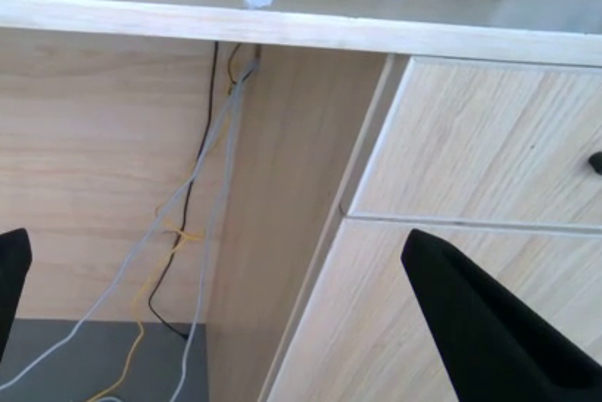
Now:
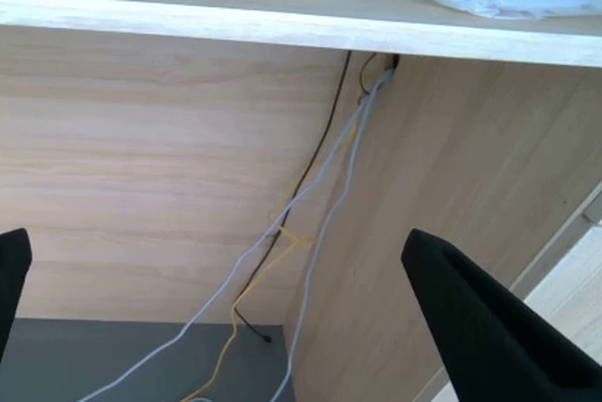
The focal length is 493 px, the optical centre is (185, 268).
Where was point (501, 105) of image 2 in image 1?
[305, 92]
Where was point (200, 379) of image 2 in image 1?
[112, 377]
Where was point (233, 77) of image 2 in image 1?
[102, 68]
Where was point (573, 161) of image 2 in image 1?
[336, 148]
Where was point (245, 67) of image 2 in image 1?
[112, 58]
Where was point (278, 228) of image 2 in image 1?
[180, 224]
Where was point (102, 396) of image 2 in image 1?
[9, 394]
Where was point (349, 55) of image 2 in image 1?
[216, 45]
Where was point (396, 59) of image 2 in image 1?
[258, 49]
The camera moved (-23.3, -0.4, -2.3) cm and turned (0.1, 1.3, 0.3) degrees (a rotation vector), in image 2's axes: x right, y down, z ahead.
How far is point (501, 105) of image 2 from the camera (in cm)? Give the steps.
Match in image 1: (305, 92)
Lens distortion: small
Corrected for the turn = (305, 92) rotated by (-0.1, -1.3, -0.3) degrees = (292, 93)
Parallax in x = 292 - 501 = -209 px
Pixels from centre = 292 - 185 = 107 px
Depth = (focal length · move right - pixels from centre · move ahead) / parallax = (493 · (-23.3) - 107 · (-2.3)) / (-209) = (-11486.9 - (-246.1)) / (-209) = -11240.8 / (-209) = 53.8 cm
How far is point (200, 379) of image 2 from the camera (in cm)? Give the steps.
Match in image 1: (112, 377)
Lens distortion: small
Corrected for the turn = (112, 377) rotated by (-0.1, -1.3, -0.3) degrees = (101, 379)
Parallax in x = 101 - 200 = -99 px
Pixels from centre = 101 - 185 = -84 px
Depth = (focal length · move right - pixels from centre · move ahead) / parallax = (493 · (-23.3) - (-84) · (-2.3)) / (-99) = (-11486.9 - 193.2) / (-99) = -11680.1 / (-99) = 118.0 cm
